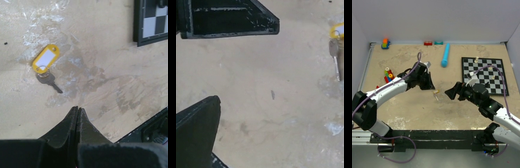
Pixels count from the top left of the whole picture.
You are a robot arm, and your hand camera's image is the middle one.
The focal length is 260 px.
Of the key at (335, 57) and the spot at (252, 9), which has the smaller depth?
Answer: the spot at (252, 9)
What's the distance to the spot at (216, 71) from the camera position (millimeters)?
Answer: about 498 millimeters
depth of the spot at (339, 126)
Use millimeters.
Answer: about 302 millimeters
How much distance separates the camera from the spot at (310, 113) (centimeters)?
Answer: about 33.4 centimeters
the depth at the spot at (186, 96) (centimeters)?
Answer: about 55.7 centimeters
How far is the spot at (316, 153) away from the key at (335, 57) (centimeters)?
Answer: about 12.2 centimeters
